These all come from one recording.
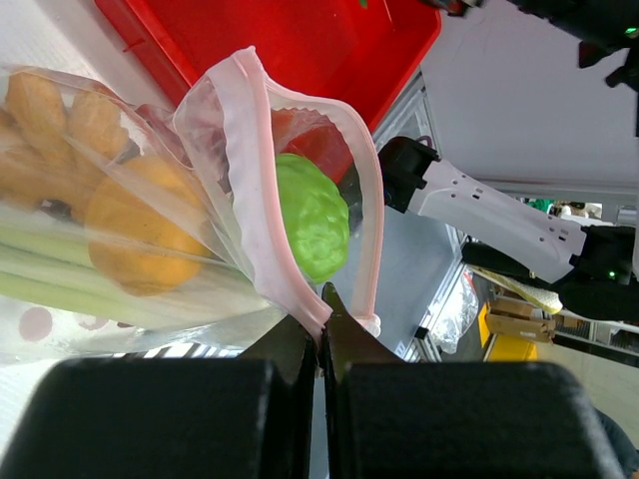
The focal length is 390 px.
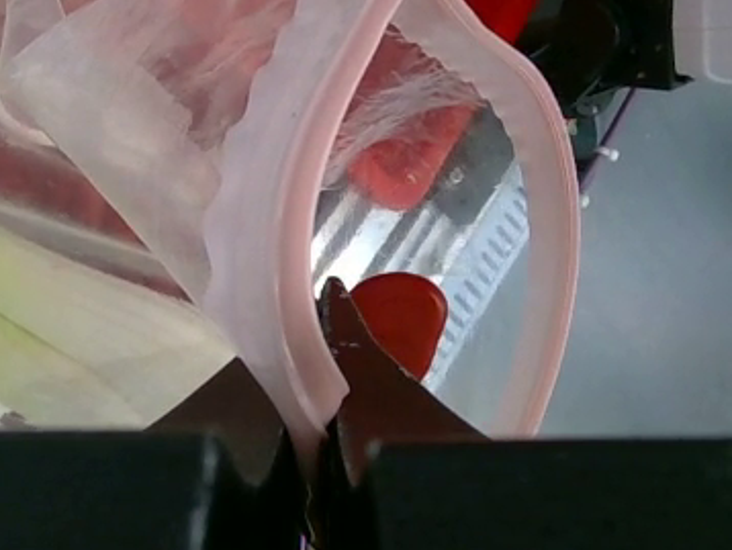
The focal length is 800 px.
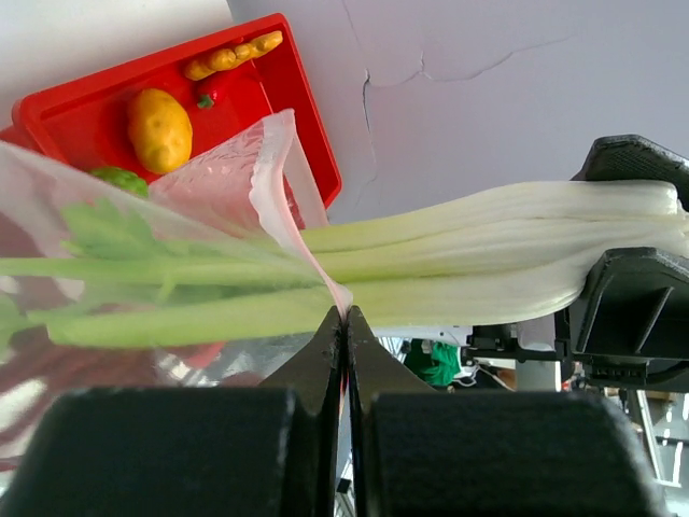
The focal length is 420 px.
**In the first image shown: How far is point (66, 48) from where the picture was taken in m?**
0.311 m.

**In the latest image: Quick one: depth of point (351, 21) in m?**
The depth is 0.636 m.

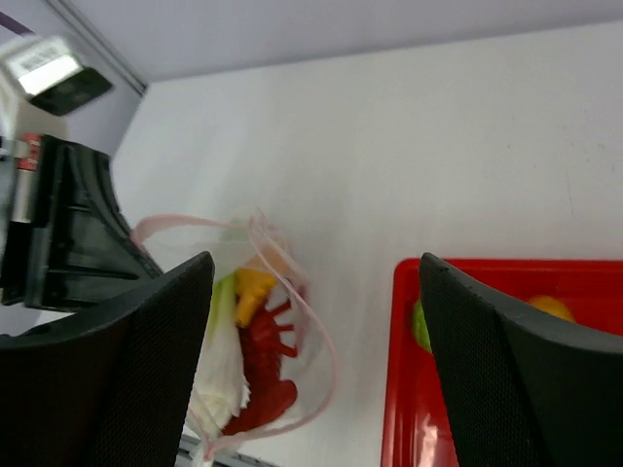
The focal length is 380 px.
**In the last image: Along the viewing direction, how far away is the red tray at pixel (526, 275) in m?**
I'd say 0.419 m.

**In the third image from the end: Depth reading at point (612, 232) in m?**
Its depth is about 0.586 m.

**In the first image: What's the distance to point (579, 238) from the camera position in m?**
Around 0.435 m.

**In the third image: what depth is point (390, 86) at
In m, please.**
I'd estimate 0.671 m.

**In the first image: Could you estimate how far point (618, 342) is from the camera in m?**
Point (618, 342) sits about 3.737 m away.

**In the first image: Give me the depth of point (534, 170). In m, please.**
Around 0.748 m.

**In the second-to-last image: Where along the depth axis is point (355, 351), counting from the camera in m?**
It's roughly 0.100 m from the lens.

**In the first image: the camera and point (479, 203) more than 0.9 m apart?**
No.

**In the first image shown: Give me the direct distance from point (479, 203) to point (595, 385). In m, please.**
4.551 m

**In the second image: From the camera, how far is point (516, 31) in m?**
Somewhere near 0.421 m.

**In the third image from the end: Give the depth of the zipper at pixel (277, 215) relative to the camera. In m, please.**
Depth: 0.093 m.

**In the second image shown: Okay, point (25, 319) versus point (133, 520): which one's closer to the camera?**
Point (133, 520) is the nearer one.

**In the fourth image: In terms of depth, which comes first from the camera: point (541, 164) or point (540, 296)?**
The nearer one is point (540, 296).

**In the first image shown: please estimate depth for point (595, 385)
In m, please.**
Roughly 3.906 m from the viewpoint.

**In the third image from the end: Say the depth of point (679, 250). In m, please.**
Estimated at 0.633 m.

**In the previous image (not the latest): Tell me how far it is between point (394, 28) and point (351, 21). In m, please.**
~0.069 m

